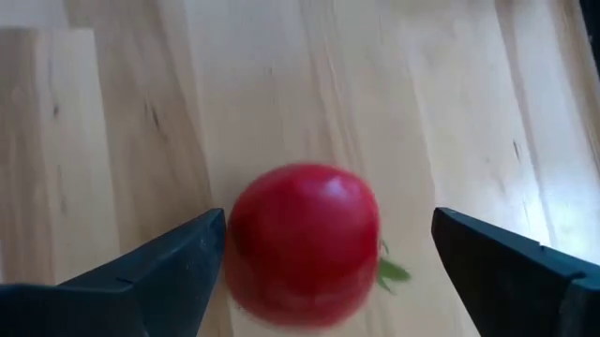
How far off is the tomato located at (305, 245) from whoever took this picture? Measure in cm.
10.7 cm
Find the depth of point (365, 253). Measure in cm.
11.6 cm
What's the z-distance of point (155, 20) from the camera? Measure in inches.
6.2 in
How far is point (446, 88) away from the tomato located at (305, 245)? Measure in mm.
159 mm
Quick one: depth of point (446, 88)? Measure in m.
0.205 m
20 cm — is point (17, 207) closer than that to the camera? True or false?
True
